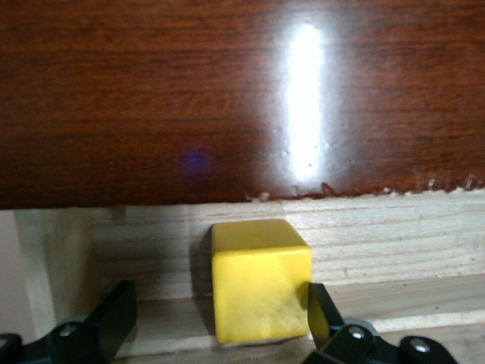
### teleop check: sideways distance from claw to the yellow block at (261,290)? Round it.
Right by 2 centimeters

